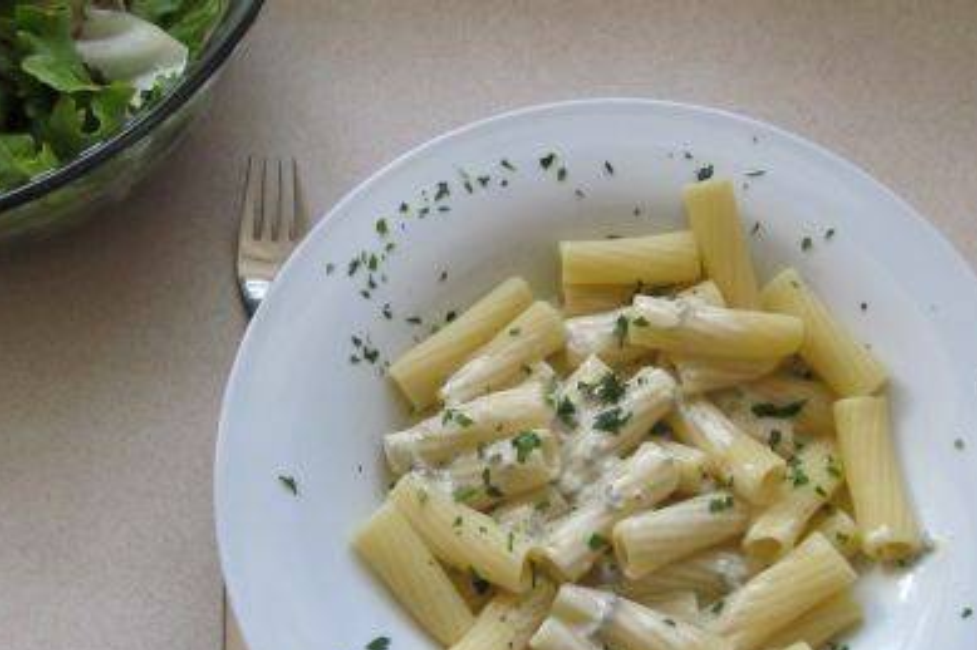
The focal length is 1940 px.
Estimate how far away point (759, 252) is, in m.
0.632
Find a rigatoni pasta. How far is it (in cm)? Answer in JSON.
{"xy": [644, 490], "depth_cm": 59.2}
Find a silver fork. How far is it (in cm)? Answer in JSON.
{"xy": [254, 284], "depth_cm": 66.0}
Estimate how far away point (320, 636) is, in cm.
57.3
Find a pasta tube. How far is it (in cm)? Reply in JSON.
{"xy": [712, 330], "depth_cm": 60.4}
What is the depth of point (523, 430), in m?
0.602
